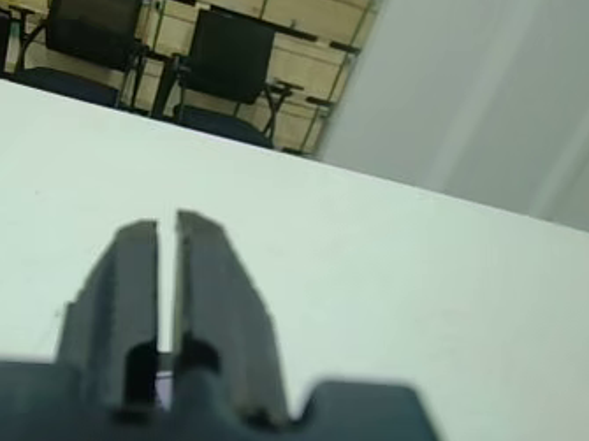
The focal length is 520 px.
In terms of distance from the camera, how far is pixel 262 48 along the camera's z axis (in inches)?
102.67

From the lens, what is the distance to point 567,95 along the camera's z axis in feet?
9.00

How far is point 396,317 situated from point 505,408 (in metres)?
0.08

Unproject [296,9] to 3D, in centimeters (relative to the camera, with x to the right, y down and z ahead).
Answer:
(-0.8, -107.5, 287.2)

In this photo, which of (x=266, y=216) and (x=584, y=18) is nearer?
(x=266, y=216)

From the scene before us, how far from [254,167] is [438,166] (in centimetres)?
239.1

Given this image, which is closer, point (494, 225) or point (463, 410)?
point (463, 410)

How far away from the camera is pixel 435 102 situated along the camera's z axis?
2.81m

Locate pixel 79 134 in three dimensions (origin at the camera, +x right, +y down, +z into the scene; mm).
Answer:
(-206, -87, 486)

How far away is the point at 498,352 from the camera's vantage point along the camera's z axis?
1.191 ft

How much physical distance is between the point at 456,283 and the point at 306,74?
267.3 centimetres

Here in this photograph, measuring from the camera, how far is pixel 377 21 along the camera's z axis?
2.84m

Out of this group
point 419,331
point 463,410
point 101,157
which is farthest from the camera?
point 101,157

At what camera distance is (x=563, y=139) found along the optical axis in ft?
9.10

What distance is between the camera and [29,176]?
35.1cm

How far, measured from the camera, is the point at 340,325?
1.037 feet

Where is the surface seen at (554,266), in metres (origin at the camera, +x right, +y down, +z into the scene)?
(0.260, 0.051, 0.617)

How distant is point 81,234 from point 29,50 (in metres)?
2.52

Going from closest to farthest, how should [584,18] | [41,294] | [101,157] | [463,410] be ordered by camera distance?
[41,294] < [463,410] < [101,157] < [584,18]

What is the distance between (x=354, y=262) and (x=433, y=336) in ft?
0.30

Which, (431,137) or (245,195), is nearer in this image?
(245,195)

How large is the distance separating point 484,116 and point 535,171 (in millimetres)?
346

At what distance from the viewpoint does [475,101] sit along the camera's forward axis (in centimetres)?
278.9
